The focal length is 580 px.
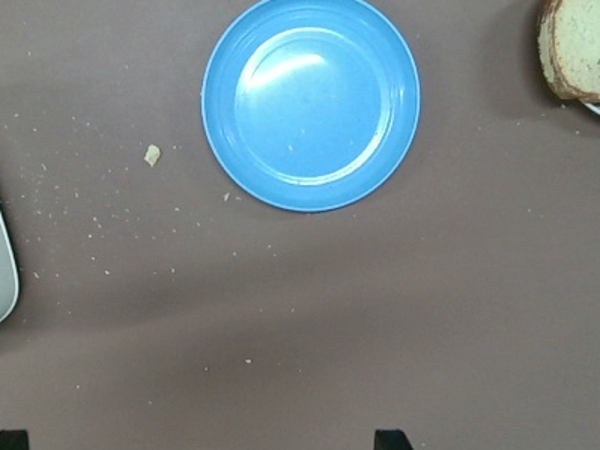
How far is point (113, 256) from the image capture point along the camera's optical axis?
55.5 centimetres

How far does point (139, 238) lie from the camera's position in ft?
1.82

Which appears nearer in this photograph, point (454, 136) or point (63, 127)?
point (63, 127)

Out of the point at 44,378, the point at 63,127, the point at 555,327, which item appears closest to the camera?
the point at 63,127

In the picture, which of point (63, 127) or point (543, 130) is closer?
point (63, 127)

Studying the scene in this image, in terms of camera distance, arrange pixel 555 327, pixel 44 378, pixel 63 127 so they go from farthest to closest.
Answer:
pixel 555 327 → pixel 44 378 → pixel 63 127

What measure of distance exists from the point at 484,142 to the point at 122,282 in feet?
1.24

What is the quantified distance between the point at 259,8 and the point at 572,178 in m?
0.34

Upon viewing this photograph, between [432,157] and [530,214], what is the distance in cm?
11.4

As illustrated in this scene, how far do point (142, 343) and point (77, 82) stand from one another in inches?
10.32

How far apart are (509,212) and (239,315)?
28.2cm

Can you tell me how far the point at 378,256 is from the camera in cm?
58.4

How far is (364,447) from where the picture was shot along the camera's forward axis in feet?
2.02

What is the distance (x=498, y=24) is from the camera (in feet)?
1.84

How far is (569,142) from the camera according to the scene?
1.924 feet

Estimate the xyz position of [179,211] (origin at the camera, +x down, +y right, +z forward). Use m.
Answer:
(-0.013, -0.117, 0.556)

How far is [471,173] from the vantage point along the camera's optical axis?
58.1 centimetres

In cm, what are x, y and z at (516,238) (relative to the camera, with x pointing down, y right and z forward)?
(1.3, 21.1, 59.6)

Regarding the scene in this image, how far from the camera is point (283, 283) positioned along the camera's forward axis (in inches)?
22.75

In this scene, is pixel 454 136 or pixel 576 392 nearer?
pixel 454 136

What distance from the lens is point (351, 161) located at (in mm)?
556

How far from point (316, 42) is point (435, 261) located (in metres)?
0.24

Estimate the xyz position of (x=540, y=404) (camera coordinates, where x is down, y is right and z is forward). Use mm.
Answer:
(184, 246, 627)
